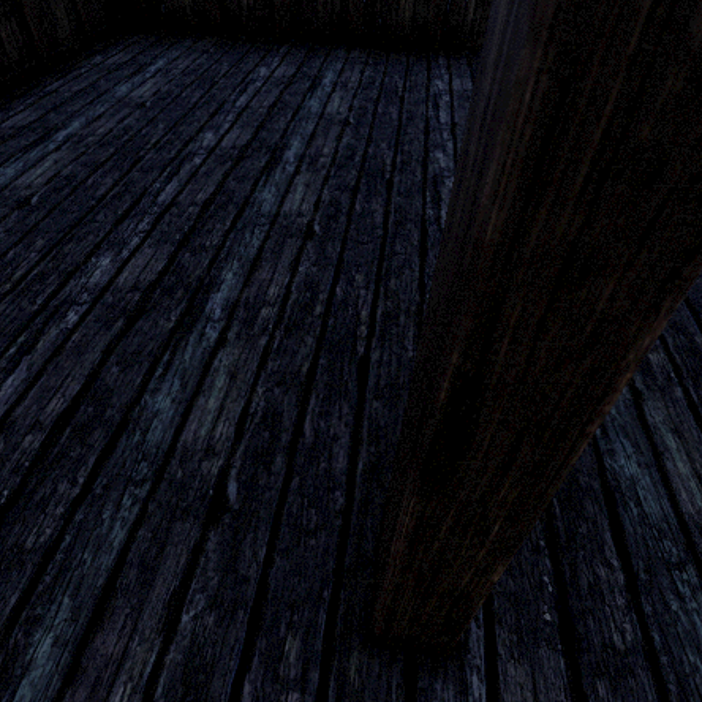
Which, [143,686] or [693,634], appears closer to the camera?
[143,686]

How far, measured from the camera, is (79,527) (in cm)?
176

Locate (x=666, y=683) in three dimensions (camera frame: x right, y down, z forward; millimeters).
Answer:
(952, 1014, 1563)

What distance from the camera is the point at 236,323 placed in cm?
264

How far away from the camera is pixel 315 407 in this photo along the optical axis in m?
2.25

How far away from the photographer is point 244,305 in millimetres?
2743

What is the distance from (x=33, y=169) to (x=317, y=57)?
3.93 meters

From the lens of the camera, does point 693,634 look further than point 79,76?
No

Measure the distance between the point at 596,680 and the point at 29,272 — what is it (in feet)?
10.7

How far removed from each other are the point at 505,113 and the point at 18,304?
2.89m

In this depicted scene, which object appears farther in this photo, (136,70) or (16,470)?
(136,70)

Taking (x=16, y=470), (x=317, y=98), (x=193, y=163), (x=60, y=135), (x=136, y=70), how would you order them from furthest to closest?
(x=136, y=70), (x=317, y=98), (x=60, y=135), (x=193, y=163), (x=16, y=470)

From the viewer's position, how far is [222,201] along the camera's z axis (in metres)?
3.58

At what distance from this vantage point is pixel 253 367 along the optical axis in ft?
7.90

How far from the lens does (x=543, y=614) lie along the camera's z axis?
1675 millimetres

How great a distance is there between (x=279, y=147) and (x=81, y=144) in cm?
165

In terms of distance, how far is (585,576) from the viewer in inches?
70.1

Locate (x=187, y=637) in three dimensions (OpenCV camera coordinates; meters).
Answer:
(-0.52, 0.90, 1.53)

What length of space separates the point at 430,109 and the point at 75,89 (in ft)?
11.9

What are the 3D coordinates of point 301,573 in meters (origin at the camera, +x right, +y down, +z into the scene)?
(-0.18, 0.77, 1.71)

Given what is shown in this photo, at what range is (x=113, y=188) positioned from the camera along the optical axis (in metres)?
3.63

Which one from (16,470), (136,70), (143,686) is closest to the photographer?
(143,686)

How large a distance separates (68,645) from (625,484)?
208 cm
